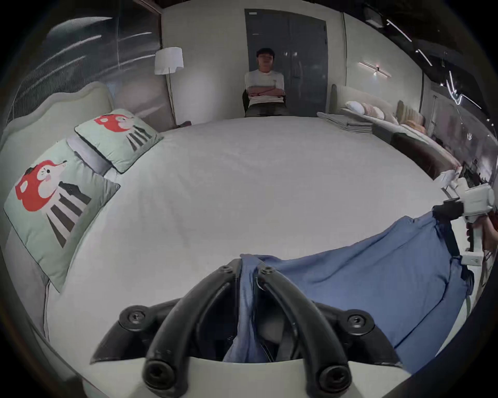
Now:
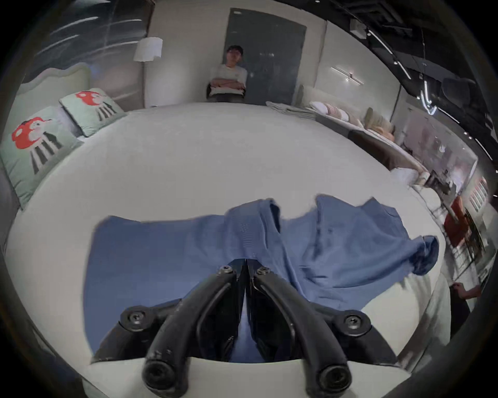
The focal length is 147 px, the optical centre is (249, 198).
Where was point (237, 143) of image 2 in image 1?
[363, 213]
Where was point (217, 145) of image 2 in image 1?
[349, 221]
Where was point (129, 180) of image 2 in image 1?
hidden
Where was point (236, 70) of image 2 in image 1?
[272, 75]
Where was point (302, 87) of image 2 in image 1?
[335, 87]
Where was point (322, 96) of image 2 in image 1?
[355, 94]
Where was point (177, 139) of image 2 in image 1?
[290, 207]
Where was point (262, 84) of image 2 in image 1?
[294, 87]
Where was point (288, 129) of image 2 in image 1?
[374, 166]
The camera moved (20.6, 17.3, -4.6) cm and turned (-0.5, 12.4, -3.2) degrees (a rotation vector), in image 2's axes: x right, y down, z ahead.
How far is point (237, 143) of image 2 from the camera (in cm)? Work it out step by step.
In image 1: (363, 213)
Lens distortion: too large to triangulate
Depth by eye: about 34.2 cm
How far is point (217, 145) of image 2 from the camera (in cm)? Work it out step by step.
In image 1: (349, 221)
Lens distortion: too large to triangulate
Depth by eye: about 32.2 cm
